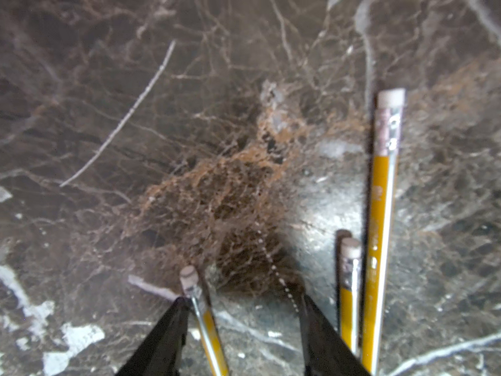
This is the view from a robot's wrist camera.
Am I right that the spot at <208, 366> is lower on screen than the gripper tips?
Yes.

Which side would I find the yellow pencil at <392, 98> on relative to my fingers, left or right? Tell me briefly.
Right.

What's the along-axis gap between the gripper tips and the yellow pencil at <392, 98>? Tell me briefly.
About 0.8 cm.

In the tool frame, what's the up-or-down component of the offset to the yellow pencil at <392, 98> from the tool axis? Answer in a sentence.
Nudge it 8.2 cm up.

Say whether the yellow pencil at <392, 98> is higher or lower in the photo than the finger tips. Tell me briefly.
The yellow pencil at <392, 98> is higher in the photo.

